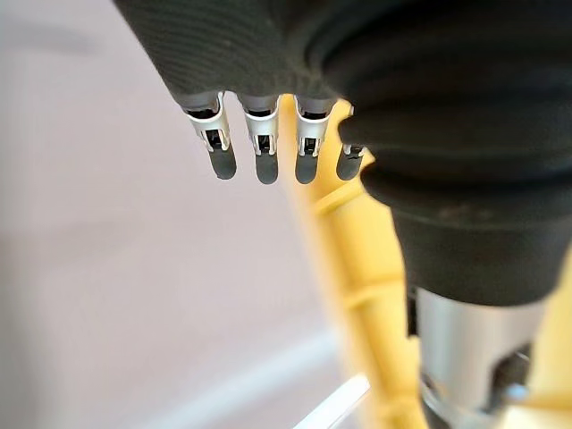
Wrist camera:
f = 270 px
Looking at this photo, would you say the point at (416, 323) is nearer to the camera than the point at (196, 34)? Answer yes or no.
no
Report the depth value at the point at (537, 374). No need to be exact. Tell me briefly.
The scene depth at the point at (537, 374) is 194 mm.
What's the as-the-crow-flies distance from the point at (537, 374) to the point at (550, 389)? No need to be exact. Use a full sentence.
distance from the point at (537, 374) to the point at (550, 389) is roughly 13 mm
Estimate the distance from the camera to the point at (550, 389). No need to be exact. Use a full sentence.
The estimated depth of the point at (550, 389) from the camera is 190 mm.
